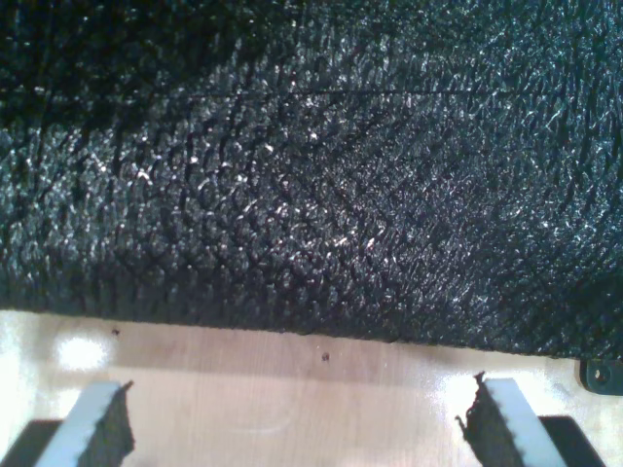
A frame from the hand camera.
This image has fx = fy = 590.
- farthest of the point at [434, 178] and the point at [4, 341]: point at [4, 341]
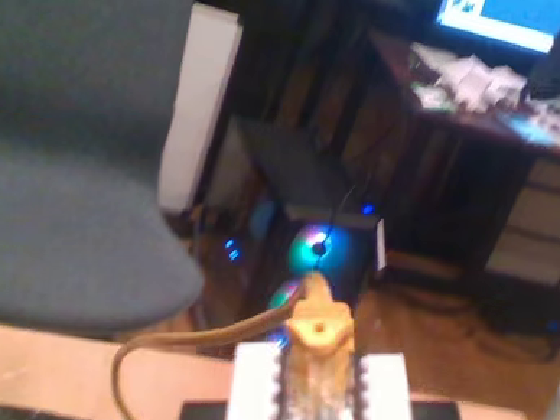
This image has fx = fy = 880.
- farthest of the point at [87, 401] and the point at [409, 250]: point at [409, 250]
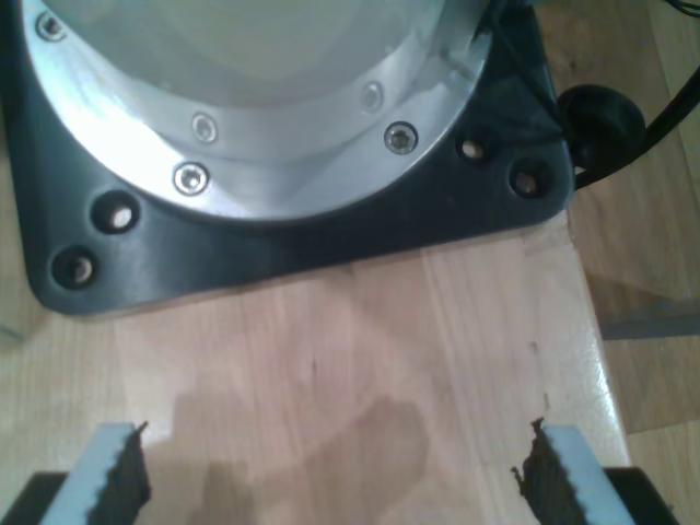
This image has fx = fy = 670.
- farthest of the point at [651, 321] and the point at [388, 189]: point at [651, 321]
